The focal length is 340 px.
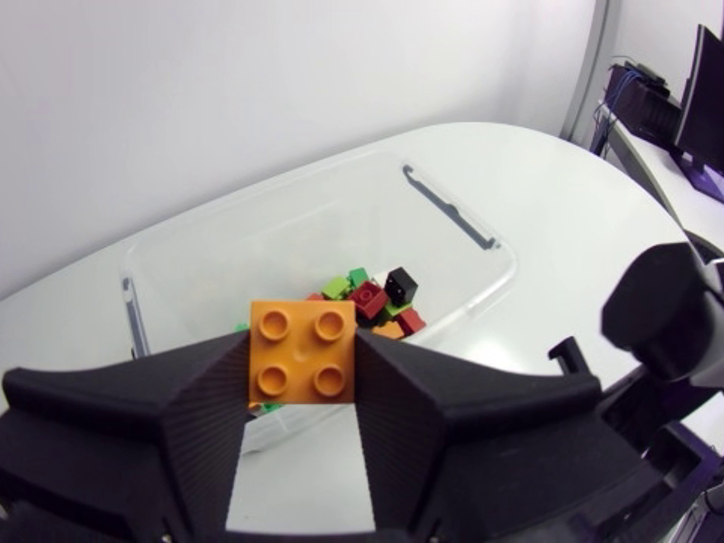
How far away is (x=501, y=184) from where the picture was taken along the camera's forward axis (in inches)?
23.73

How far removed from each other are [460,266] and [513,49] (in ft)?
2.609

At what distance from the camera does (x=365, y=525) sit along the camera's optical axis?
0.883ft

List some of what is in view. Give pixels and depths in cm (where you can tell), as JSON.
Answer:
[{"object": "clear plastic container", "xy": [474, 272]}, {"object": "bright orange two-by-two duplo brick", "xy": [303, 350], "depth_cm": 9.9}]

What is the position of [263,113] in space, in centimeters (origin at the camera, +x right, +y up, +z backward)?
(-15.2, 25.3, -48.9)

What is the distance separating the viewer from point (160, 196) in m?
0.474

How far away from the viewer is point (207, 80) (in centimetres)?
39.2

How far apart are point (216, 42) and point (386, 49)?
316mm

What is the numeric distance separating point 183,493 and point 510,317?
44.8 cm

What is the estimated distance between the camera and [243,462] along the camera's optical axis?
297 millimetres

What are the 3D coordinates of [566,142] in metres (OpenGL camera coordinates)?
(0.564, 0.322, -0.753)

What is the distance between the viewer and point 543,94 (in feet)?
3.201

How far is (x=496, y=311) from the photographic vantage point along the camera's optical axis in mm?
433

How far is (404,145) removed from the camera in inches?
25.98

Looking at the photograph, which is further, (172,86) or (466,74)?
(466,74)

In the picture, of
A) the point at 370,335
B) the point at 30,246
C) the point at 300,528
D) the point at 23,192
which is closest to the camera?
the point at 370,335

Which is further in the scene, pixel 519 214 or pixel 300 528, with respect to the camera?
pixel 519 214

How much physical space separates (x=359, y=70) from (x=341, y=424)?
0.555 m
